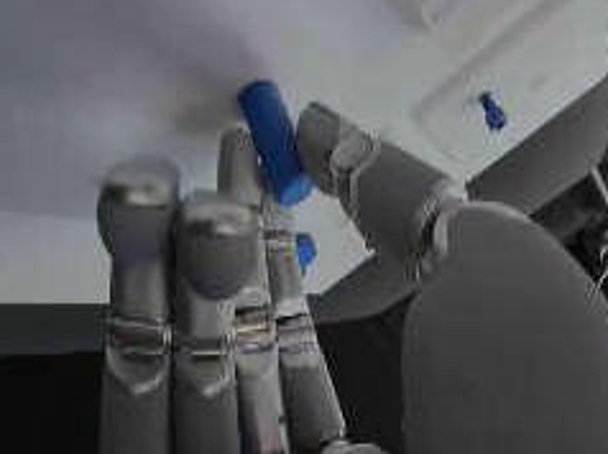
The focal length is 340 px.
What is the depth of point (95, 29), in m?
0.080
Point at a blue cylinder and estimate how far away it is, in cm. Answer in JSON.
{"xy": [264, 110], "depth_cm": 11.6}
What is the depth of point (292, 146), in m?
0.113
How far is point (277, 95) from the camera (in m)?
0.121
